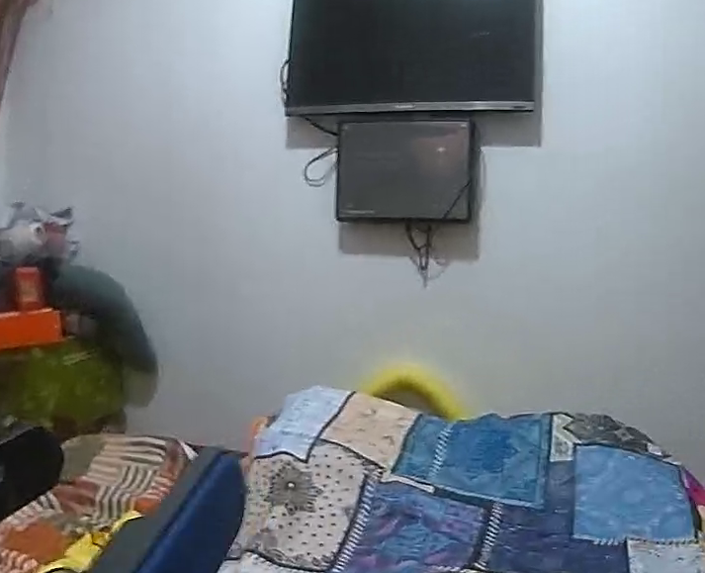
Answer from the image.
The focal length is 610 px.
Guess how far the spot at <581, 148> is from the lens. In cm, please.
158.8 centimeters.

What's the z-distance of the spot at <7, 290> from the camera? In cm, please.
168.0 centimeters.

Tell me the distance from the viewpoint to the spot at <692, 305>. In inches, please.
60.4 inches.

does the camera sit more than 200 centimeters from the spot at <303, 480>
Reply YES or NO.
NO.

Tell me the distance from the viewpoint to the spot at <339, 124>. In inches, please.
68.4 inches.

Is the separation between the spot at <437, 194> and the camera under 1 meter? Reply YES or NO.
NO.

